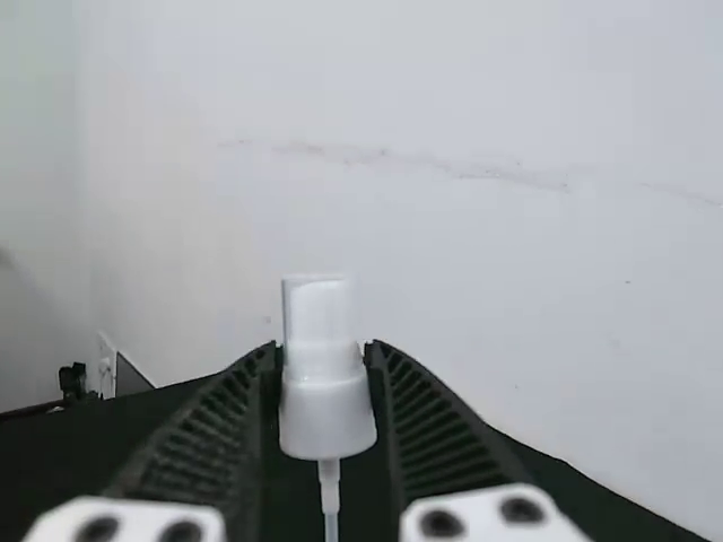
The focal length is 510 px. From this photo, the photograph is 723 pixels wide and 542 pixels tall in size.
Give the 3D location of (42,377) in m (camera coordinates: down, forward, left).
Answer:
(0.345, 1.564, 0.949)

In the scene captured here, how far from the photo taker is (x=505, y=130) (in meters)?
0.47

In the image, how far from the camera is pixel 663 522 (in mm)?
358

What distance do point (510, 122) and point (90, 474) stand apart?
17.40 inches

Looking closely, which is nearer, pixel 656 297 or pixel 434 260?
pixel 656 297

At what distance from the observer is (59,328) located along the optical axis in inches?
59.79

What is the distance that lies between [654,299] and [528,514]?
14.57 inches

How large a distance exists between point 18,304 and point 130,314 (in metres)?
0.56

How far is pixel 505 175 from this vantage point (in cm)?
47.4

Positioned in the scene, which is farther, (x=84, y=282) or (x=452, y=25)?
(x=84, y=282)

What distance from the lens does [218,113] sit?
2.765 feet

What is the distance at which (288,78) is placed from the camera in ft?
2.31

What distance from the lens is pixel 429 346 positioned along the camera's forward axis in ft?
1.77

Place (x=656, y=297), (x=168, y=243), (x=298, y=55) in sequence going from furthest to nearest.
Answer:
(x=168, y=243) → (x=298, y=55) → (x=656, y=297)

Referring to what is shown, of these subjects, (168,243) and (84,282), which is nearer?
(168,243)

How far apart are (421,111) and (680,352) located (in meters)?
0.33

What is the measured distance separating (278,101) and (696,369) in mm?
587

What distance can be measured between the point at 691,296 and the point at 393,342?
29.5 centimetres

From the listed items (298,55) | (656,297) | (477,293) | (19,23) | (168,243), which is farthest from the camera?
(19,23)

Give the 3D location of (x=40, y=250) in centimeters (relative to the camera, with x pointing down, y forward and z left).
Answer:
(-3.9, 145.2, 88.7)

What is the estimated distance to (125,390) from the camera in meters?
1.23

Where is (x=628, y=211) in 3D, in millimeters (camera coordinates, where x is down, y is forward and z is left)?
(-41, 400, -212)

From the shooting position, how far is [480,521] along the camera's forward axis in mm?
74
